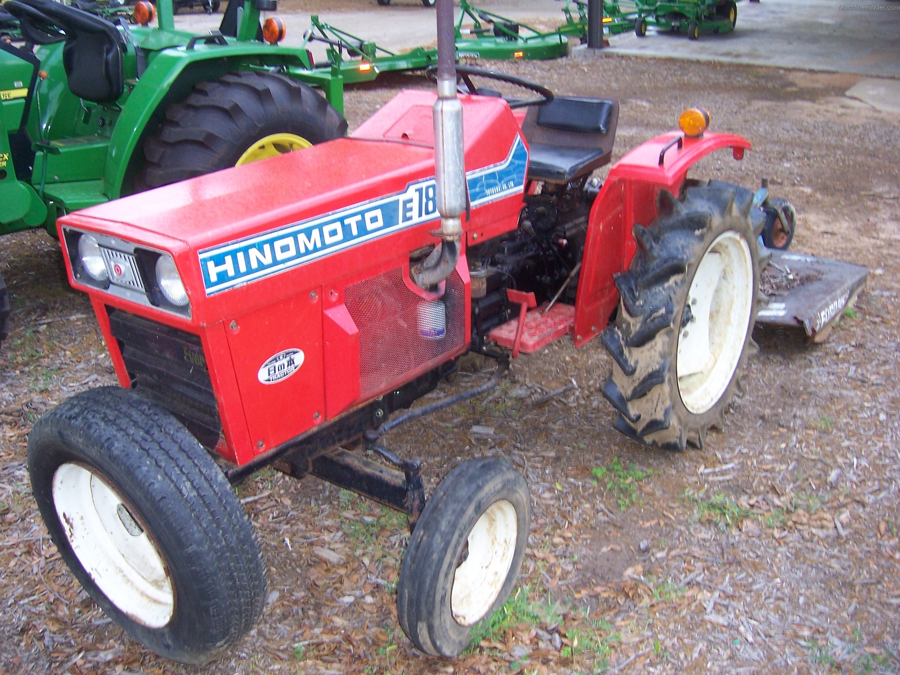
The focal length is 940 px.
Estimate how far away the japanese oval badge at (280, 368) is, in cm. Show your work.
Opposite edges: (258, 380), (303, 352)
True size ≈ 12.1 cm
Size in the image = sqrt((303 - 258)^2 + (380 - 352)^2) = 53 px
Depth = focal length * true size / size in the image = 940 * 12.1 / 53 = 214.6 cm
